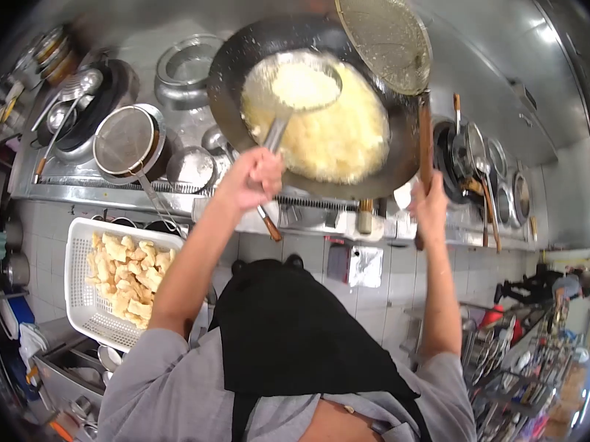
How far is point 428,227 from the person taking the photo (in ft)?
1.182

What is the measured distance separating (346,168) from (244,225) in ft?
1.205

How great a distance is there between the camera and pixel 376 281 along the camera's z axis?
1337 mm

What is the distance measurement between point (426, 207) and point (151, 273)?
2.222 ft

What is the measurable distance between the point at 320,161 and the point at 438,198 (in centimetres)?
36.5

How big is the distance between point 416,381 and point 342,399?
5.83 inches

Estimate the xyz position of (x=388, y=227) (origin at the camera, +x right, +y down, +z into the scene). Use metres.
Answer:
(0.386, 0.025, 0.887)

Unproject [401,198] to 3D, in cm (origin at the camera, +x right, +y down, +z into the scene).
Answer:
(40.6, -8.7, 80.3)

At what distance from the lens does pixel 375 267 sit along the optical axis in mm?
1336

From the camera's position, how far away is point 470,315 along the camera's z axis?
5.370ft

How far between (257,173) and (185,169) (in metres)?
0.593

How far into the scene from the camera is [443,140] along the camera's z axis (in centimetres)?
91.3

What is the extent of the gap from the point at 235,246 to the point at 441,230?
4.375 feet

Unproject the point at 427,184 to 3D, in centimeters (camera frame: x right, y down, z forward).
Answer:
(25.9, -7.3, 38.7)

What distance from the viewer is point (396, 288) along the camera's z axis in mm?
1762

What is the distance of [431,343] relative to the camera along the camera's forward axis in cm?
34.0

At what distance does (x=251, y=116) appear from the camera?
2.057 feet

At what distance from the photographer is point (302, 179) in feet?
2.055
